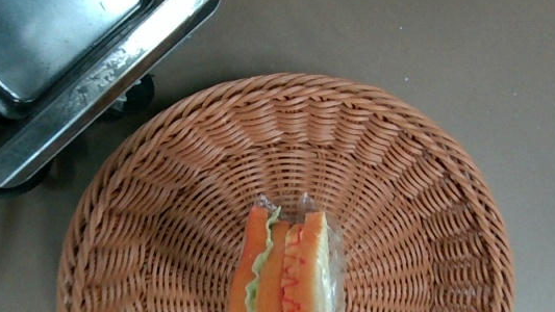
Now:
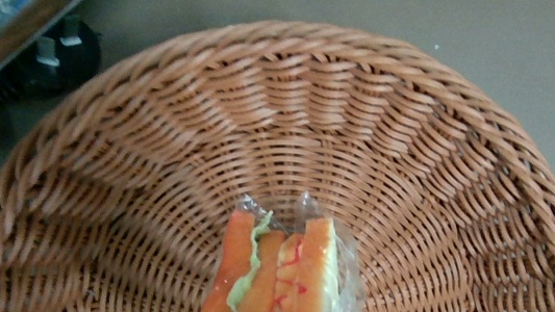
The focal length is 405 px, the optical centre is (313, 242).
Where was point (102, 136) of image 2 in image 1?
[161, 154]
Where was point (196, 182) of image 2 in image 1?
[223, 184]
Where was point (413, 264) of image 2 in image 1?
[386, 246]
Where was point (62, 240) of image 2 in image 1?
[129, 227]
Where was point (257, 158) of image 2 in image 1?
[269, 166]
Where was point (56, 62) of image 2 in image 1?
[124, 99]
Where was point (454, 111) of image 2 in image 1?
[412, 136]
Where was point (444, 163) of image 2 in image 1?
[408, 171]
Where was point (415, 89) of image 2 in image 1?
[385, 120]
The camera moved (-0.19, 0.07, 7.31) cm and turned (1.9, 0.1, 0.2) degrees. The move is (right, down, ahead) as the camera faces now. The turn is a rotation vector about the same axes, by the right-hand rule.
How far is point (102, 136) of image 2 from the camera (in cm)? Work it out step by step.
Match in image 1: (161, 154)
Lens distortion: small
Without the rotation = (161, 154) rotated by (-1.9, -0.1, -0.2) degrees = (161, 168)
Shift in x = 161 − 102 = 59 px
Pixels from centre = 161 − 313 = -152 px
Depth = (focal length × move right − pixels from centre × move ahead) / shift = (405 × (-0.19) − (-152) × 7.31) / 59 = (-76.95 − (-1111.12)) / 59 = 1034.17 / 59 = 17.5 cm
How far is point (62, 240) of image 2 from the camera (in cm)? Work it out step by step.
Match in image 1: (129, 227)
Lens distortion: small
Without the rotation = (129, 227) rotated by (-1.9, -0.1, -0.2) degrees = (128, 241)
Shift in x = 128 − 62 = 66 px
Pixels from centre = 128 − 313 = -185 px
Depth = (focal length × move right − pixels from centre × move ahead) / shift = (405 × (-0.19) − (-185) × 7.31) / 66 = (-76.95 − (-1352.35)) / 66 = 1275.4 / 66 = 19.3 cm
